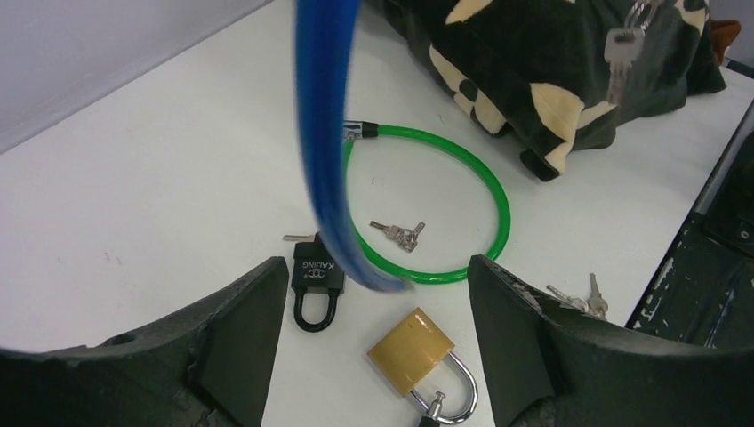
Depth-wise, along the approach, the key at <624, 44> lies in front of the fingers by 31 cm.
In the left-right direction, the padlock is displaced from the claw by 3 cm right.
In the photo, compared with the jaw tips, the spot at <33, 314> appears lower.
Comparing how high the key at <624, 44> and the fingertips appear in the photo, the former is higher.
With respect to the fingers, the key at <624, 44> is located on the right.
